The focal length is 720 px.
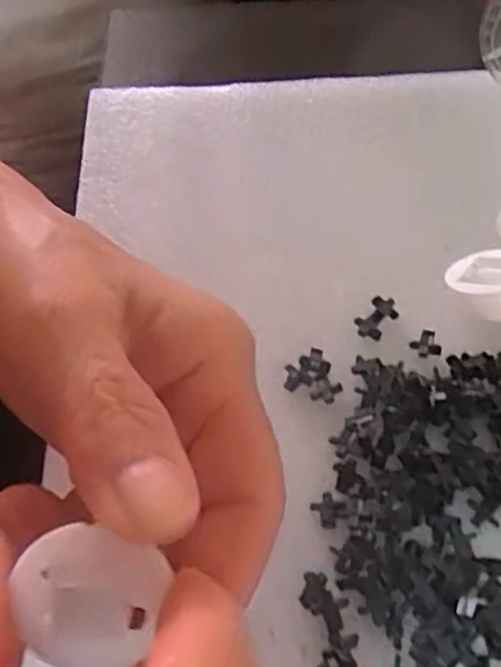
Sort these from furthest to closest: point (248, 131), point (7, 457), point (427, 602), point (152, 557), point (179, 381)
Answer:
point (7, 457) → point (248, 131) → point (427, 602) → point (179, 381) → point (152, 557)

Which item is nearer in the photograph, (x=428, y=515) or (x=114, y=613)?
(x=114, y=613)

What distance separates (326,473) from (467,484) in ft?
0.15

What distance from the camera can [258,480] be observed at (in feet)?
0.57

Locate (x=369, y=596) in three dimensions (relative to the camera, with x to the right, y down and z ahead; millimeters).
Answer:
(35, 76, 219)

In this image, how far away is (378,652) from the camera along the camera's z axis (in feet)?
0.70

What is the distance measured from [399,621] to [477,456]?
56 millimetres

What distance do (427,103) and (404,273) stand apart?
93 mm

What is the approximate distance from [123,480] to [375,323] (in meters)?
0.14

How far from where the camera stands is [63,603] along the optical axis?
0.15 metres

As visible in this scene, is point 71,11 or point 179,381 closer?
point 179,381

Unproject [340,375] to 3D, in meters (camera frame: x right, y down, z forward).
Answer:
(0.031, 0.014, 0.253)

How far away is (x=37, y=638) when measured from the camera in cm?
15.6

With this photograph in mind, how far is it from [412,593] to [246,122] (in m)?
0.20

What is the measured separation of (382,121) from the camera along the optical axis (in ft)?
1.01

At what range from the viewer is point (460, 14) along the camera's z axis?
366 millimetres

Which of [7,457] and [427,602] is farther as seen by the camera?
[7,457]

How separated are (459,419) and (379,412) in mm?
27

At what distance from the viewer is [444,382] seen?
24.9cm

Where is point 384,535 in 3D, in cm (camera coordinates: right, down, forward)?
(4.1, 6.1, 22.6)

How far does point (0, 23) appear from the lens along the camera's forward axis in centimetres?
44.8

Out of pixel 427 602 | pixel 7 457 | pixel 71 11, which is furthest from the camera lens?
pixel 71 11

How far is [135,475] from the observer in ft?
0.48
